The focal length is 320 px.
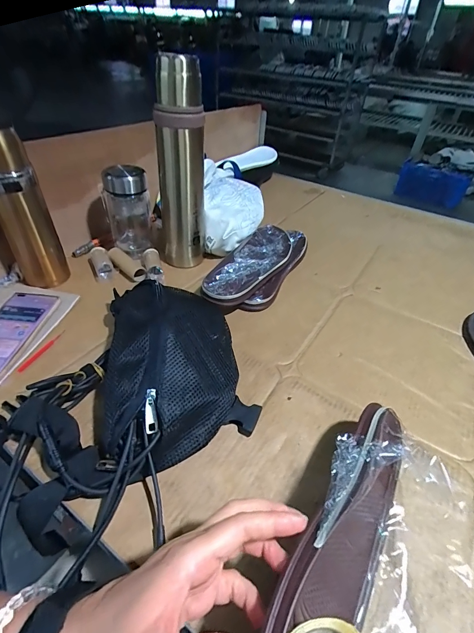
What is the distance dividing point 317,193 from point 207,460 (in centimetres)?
83.9

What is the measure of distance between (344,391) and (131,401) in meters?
0.27

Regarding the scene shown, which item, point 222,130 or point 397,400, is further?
point 222,130

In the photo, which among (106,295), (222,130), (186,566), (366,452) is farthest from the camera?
(222,130)

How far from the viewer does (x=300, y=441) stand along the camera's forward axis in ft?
1.24

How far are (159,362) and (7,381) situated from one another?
211mm

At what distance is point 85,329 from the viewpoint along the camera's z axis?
49.0cm

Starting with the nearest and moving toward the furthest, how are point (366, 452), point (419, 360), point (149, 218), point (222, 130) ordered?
point (366, 452) < point (419, 360) < point (149, 218) < point (222, 130)

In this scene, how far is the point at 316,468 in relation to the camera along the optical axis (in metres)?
0.35

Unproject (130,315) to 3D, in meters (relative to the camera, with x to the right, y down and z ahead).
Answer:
(-0.145, -0.002, 0.441)

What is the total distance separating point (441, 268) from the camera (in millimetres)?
665

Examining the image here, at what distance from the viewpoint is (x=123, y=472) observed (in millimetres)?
313

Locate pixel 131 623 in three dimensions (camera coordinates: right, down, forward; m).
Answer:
(-0.057, 0.167, 0.178)

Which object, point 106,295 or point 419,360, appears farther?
point 106,295

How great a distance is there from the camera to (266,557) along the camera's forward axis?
23.1cm

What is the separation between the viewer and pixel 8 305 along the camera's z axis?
49.9cm

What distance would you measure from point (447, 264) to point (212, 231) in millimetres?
496

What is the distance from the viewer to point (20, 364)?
42.3cm

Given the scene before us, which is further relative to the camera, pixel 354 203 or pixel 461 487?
pixel 354 203

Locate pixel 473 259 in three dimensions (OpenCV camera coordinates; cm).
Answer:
(51.9, -12.6, 70.3)

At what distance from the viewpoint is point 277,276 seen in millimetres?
589

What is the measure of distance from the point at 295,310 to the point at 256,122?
73.8 centimetres

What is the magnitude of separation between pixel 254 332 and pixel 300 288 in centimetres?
15.1
